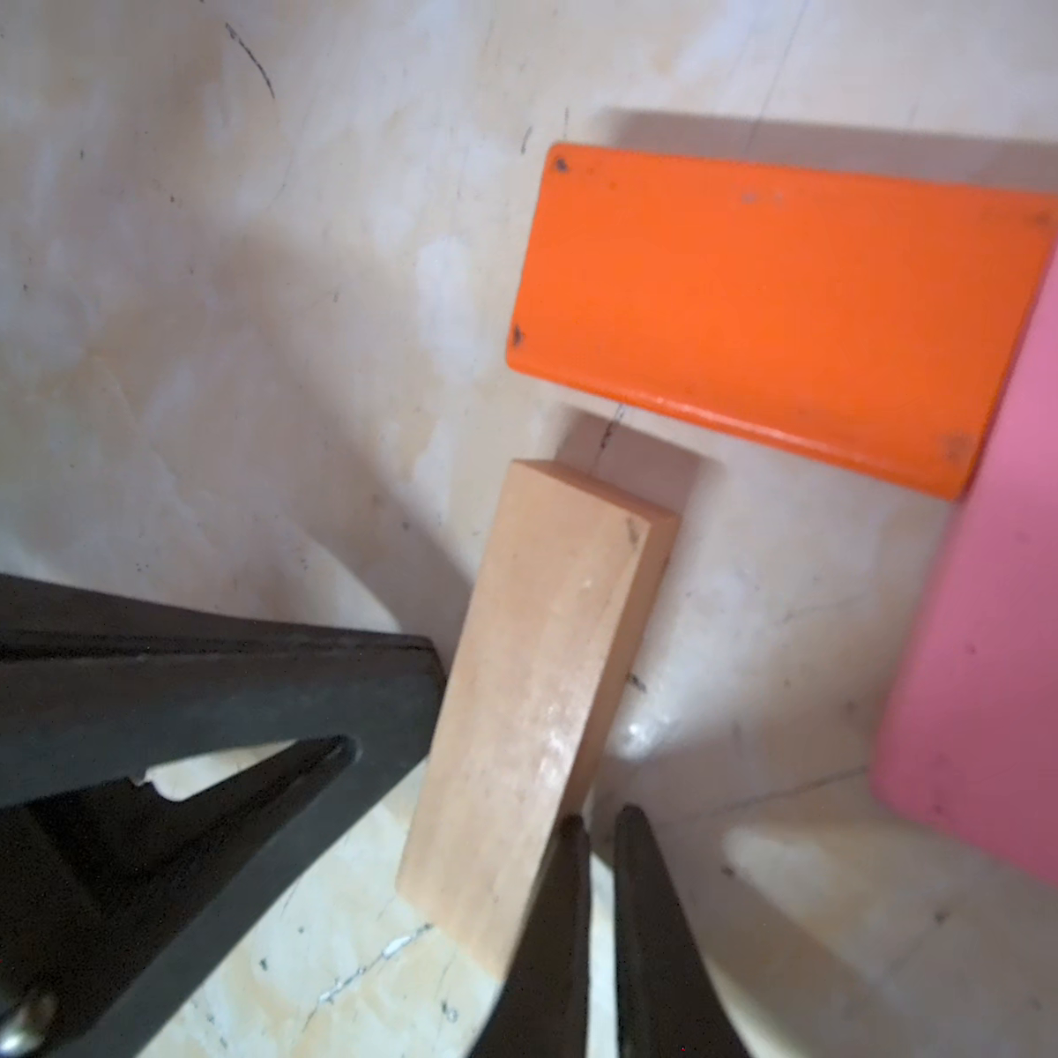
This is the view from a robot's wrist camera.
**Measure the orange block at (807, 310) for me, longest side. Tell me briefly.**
It's about 5.9 centimetres long.

